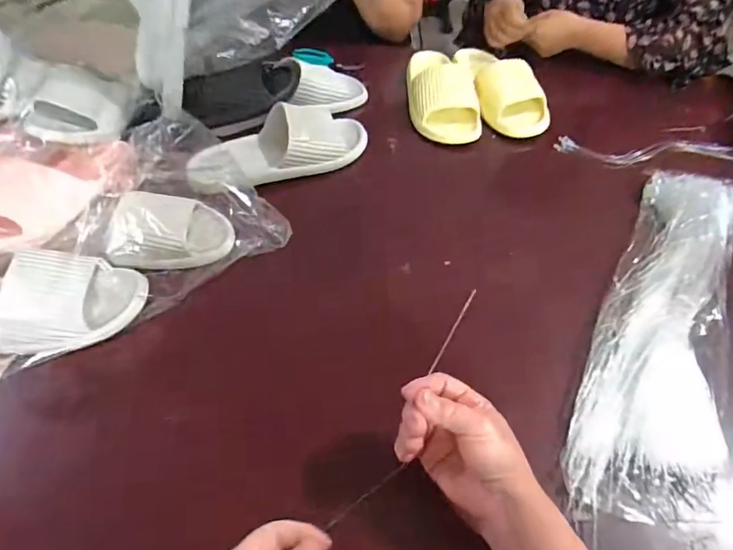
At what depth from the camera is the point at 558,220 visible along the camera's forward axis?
0.63 meters

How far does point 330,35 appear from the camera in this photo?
40.37 inches

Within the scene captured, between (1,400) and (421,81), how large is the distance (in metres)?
0.72

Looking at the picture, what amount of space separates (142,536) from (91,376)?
0.17 metres

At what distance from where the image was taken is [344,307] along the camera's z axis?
61.3 cm

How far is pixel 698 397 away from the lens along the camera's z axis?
46.0cm

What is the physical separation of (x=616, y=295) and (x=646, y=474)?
0.20 m

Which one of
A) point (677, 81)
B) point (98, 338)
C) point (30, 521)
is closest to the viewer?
point (30, 521)

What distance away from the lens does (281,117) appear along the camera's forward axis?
0.69m

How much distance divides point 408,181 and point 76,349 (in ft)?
1.55

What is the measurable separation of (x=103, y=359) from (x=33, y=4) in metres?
1.15

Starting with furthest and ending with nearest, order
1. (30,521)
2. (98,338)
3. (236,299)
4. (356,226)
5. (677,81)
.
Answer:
1. (677,81)
2. (356,226)
3. (236,299)
4. (98,338)
5. (30,521)

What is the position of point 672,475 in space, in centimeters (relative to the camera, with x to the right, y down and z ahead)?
(27.4, 17.9, 42.1)

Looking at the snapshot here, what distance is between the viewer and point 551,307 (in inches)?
20.94

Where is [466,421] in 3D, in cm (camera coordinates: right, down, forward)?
(7.4, 10.9, 35.0)

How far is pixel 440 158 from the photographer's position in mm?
728

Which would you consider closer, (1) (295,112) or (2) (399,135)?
(1) (295,112)

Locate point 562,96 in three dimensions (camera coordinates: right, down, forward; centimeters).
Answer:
(38.3, -34.9, 92.0)

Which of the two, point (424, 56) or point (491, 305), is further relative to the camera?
point (424, 56)

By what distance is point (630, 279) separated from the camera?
56.7cm

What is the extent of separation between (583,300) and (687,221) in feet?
0.65

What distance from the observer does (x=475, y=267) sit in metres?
0.59

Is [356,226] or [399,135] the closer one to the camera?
[356,226]
